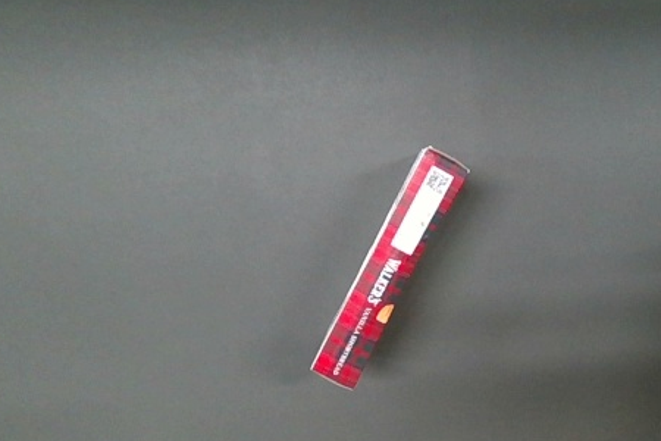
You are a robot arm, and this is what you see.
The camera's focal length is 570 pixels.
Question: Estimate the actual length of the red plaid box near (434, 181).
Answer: 215 millimetres.

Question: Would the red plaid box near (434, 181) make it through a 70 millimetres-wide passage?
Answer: Yep.

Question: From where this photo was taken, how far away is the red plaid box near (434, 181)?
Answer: 460 millimetres.

